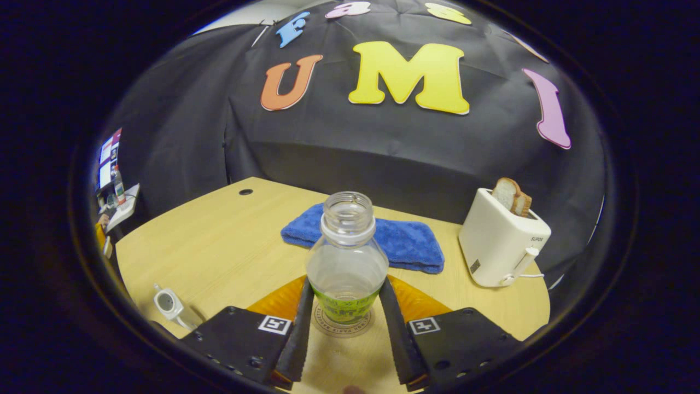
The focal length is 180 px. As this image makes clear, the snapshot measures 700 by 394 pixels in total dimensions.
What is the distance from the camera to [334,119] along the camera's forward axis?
21.11 inches

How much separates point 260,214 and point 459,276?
1.810 ft

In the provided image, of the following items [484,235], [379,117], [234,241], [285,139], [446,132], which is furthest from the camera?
[285,139]

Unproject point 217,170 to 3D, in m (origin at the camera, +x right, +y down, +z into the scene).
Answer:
(-0.874, -0.230, 0.870)

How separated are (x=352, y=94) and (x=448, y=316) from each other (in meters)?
0.625

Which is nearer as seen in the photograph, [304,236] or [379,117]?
[304,236]

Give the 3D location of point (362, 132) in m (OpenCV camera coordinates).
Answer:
(0.034, -0.247, 0.508)

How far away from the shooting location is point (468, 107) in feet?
1.067

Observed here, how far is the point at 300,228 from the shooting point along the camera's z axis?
0.355 m

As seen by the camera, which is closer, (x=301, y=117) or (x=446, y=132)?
(x=446, y=132)

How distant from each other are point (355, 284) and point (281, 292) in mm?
52

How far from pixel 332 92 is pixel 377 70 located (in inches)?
7.27

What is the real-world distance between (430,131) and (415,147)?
0.069 metres

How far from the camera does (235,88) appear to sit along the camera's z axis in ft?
2.322

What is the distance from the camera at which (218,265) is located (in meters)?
0.250

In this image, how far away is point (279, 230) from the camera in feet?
1.341

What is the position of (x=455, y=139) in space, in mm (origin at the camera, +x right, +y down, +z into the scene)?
(280, -191, 383)

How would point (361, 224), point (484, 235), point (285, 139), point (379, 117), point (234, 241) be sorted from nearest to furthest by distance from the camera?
point (361, 224), point (484, 235), point (234, 241), point (379, 117), point (285, 139)

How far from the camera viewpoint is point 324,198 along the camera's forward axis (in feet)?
2.040

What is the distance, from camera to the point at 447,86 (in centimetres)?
33.0

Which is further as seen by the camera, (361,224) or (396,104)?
(396,104)

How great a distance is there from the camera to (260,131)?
717mm

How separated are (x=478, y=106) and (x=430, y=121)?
162 mm
